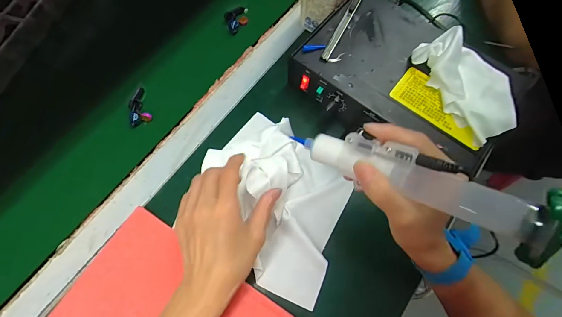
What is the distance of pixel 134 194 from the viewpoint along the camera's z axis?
13.78 inches

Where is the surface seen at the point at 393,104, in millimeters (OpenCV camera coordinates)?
(125, -60, 331)

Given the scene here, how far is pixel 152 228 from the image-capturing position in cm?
33.5

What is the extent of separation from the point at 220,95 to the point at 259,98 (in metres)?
0.053

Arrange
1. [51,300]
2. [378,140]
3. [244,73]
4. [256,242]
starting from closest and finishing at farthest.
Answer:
[378,140] → [256,242] → [51,300] → [244,73]

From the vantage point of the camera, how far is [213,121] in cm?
38.4

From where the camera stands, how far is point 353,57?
0.351 m

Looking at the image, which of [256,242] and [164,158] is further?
[164,158]

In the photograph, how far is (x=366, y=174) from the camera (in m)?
0.215

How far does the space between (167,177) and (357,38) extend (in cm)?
28.3

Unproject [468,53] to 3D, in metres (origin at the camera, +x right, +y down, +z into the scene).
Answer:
(0.206, -0.116, 0.328)

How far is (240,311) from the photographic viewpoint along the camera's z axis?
11.78 inches

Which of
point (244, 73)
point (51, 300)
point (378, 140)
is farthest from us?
point (244, 73)

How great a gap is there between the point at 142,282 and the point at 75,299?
0.064 metres

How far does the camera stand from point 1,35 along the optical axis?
0.408 metres

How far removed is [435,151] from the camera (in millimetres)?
209

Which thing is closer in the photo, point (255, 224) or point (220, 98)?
point (255, 224)

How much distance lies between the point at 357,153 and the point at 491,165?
23.2 centimetres

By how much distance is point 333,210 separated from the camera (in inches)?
13.39

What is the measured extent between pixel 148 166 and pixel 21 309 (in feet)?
0.617

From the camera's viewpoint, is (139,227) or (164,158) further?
(164,158)

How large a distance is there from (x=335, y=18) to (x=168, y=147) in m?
0.261

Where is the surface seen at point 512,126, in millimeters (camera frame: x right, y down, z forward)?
(242, -33, 312)
